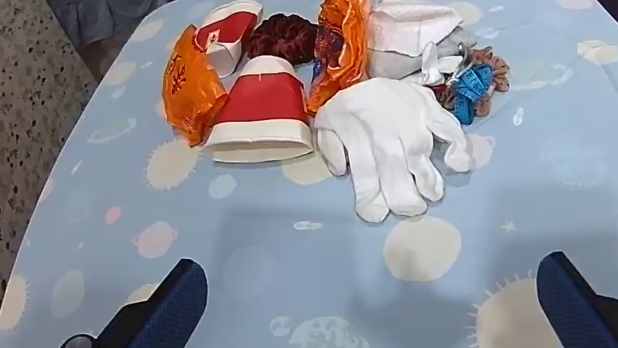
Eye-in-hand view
For the orange snack bag seen at column 193, row 93 to get to the dark red scrunchie, it must be dragged across the image to the right.
The vertical direction in the picture that takes the dark red scrunchie to the orange snack bag seen at column 193, row 93 is down.
Toward the red-and-white paper cup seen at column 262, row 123, the dark red scrunchie must move in the image in this vertical direction: down.
